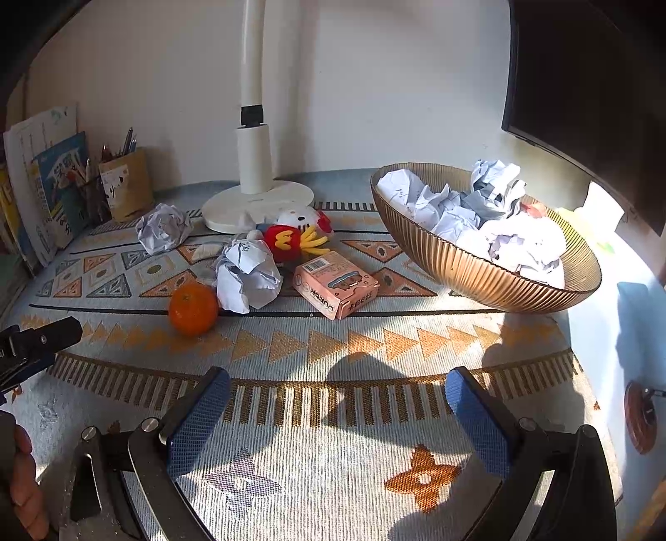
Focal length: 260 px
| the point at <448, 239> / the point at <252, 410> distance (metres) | 0.196 |
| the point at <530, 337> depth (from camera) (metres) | 0.185 |
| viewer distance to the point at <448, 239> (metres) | 0.198 |
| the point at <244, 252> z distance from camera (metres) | 0.170 |
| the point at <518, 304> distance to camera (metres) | 0.151 |
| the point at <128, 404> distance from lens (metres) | 0.125 |
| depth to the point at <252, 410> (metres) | 0.139 |
